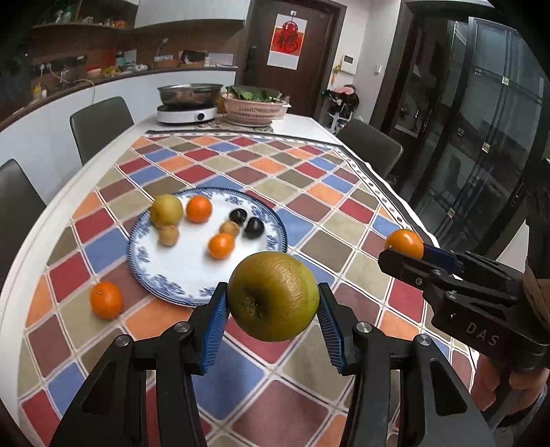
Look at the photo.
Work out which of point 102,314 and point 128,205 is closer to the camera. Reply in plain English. The nearer one is point 102,314.
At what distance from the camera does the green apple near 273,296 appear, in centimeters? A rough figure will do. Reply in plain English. About 9 centimeters.
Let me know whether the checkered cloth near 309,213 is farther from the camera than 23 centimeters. yes
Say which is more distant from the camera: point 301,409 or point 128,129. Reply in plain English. Farther: point 128,129
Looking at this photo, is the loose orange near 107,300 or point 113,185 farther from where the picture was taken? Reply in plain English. Farther: point 113,185
